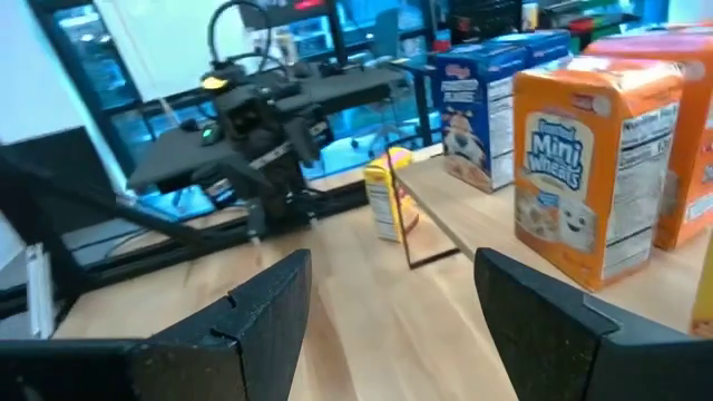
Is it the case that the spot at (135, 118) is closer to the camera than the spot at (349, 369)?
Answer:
No
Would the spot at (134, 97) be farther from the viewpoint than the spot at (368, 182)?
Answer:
Yes
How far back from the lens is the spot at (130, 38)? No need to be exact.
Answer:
The distance from the camera to the spot at (130, 38) comes out to 2.7 m.
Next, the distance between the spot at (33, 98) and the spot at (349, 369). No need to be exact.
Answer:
The direct distance between the spot at (33, 98) and the spot at (349, 369) works out to 3.9 m.
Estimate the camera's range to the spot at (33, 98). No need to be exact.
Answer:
The camera sees the spot at (33, 98) at a depth of 3.0 m.
